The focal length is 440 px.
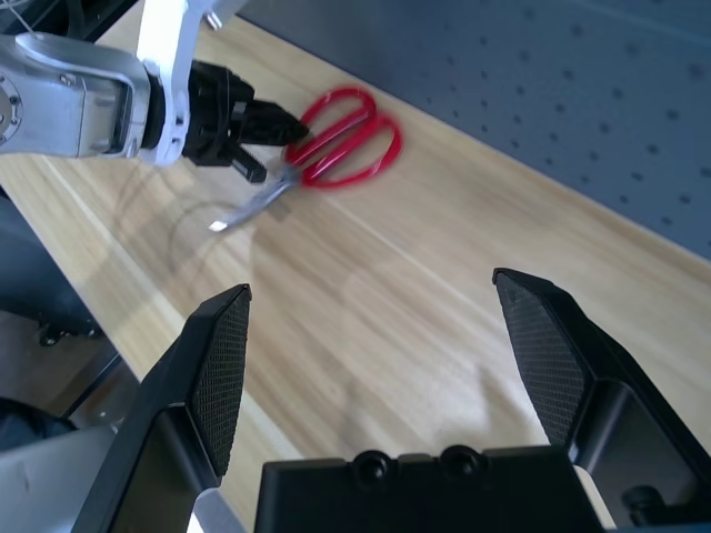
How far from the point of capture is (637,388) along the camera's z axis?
0.077 metres

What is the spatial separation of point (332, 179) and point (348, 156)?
2.5 cm

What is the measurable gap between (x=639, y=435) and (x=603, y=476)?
1.6 centimetres

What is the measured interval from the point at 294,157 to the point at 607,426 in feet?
1.071

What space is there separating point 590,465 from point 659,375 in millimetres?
198

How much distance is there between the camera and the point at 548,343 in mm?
97

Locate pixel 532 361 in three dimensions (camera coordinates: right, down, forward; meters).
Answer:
(0.044, 0.023, 0.106)

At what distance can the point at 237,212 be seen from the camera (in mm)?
367

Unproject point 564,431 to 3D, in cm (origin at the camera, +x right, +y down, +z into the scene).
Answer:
(4.4, 3.4, 8.9)

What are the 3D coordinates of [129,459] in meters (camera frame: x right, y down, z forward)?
(-0.036, 0.031, 0.071)

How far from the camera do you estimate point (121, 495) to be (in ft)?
0.214

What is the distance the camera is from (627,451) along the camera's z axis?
0.078 meters

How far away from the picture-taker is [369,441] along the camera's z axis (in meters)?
0.274

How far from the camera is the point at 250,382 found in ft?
1.017

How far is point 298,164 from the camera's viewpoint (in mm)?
369

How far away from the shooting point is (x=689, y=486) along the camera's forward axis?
0.210 ft
